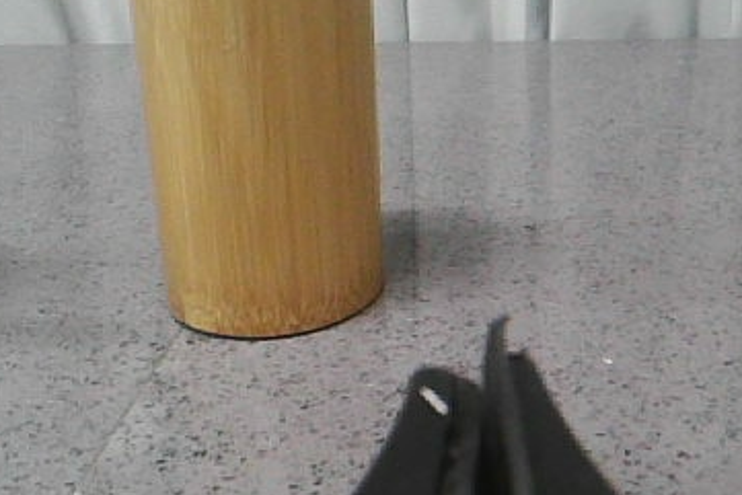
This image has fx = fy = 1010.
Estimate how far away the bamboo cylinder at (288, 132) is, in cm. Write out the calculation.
Real size ≈ 7.6 cm
Edges: (149, 139), (377, 128)
Size in the image = √((377 - 149)² + (139 - 128)²) = 228 px
Depth = focal length · real size / size in the image = 1010 · 7.6 / 228 = 33.7 cm
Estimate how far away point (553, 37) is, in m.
0.776
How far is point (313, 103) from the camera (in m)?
0.329
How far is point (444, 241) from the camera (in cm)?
42.5
